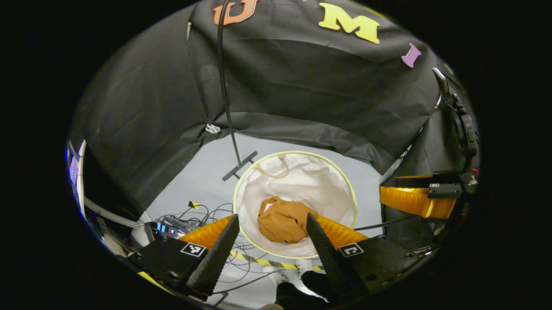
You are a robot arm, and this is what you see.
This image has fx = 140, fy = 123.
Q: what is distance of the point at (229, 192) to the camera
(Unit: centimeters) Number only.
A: 79.9
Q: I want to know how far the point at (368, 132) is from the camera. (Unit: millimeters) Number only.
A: 794
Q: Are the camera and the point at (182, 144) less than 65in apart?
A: yes
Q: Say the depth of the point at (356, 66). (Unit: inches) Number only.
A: 17.7
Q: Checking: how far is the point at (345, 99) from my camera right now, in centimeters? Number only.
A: 65.4
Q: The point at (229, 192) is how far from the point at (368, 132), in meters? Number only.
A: 1.013
